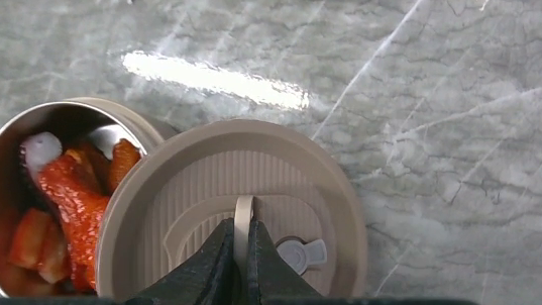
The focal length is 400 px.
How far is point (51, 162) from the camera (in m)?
0.21
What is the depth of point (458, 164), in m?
0.20
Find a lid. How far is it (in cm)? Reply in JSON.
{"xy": [169, 204], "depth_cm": 16.3}
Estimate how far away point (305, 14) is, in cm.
21.4
